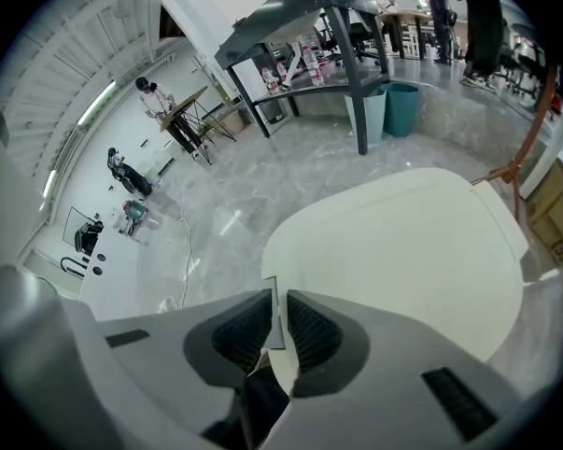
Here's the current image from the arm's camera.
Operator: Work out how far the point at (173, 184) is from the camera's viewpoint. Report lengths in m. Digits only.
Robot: 2.129
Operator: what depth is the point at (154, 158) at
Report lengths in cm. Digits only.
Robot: 334.9
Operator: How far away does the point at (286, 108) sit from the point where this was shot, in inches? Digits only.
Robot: 54.2
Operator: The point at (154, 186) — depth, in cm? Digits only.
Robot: 323.8
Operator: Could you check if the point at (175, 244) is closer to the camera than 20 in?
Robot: no
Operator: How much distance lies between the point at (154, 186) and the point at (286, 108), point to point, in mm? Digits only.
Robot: 4223
